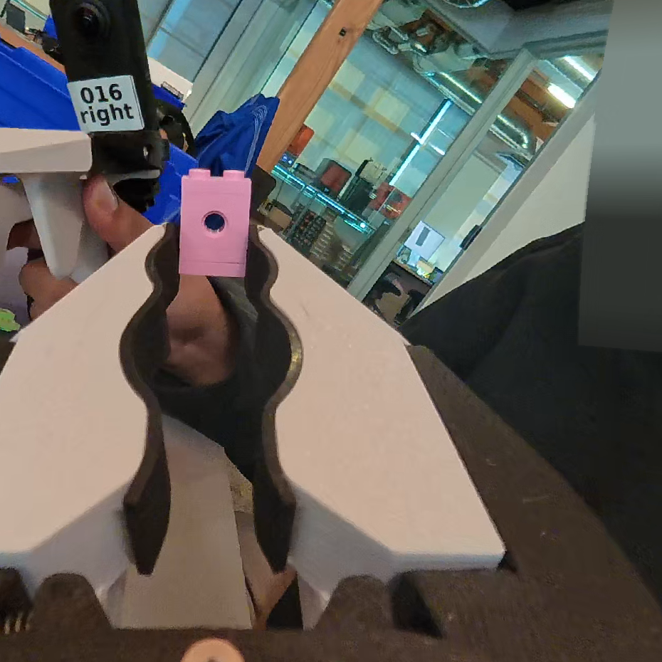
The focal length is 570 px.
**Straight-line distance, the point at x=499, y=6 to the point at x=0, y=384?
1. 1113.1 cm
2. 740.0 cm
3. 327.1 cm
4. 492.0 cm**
4. 492.0 cm

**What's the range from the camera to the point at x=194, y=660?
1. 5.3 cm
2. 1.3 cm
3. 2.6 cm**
1. 5.3 cm

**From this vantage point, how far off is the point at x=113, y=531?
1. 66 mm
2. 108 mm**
1. 66 mm

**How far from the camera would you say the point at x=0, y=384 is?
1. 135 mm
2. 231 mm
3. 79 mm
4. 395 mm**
3. 79 mm

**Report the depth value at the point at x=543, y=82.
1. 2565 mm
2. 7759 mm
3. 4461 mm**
3. 4461 mm

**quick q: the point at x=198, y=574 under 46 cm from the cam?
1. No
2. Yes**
2. Yes

